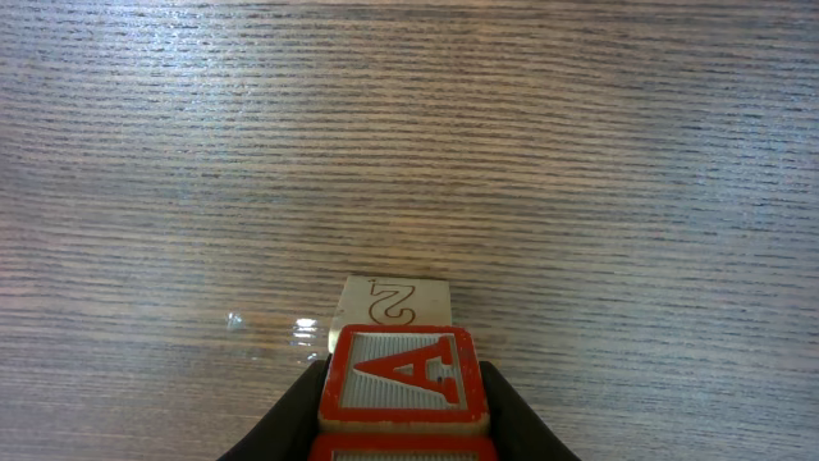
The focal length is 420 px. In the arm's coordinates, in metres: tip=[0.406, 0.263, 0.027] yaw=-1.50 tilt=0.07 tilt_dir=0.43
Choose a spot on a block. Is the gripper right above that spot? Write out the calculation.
Block: pixel (405, 384)
Where the gripper would land: (408, 300)
Gap right in the picture ≈ 0.001 m
Gap up in the picture ≈ 0.012 m (measured in the arm's xy plane; from this camera angle, the point appears below the landing spot)
Picture right, in the arm's axes = (cos(yaw), sin(yaw)) = (cos(-1.50), sin(-1.50)) = (0.071, -0.997)
Picture up, in the arm's axes = (-sin(yaw), cos(yaw)) = (0.997, 0.071)
Move = gap right · picture right + gap up · picture up = 0.001 · (0.071, -0.997) + 0.012 · (0.997, 0.071) = (0.012, 0.000) m
New position = tip + move = (0.406, 0.263) + (0.012, 0.000) = (0.418, 0.263) m
Length of the move = √(0.012² + 0.000²) = 0.012 m
Lined up (within 0.02 m)? 0.012 < 0.02, so yes
